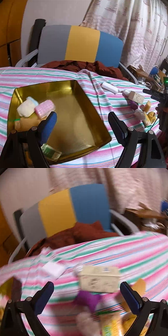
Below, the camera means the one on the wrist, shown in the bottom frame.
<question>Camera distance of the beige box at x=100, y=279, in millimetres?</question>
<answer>It's about 178 millimetres away.</answer>
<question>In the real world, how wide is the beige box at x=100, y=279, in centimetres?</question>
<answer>Around 6.5 centimetres across.</answer>
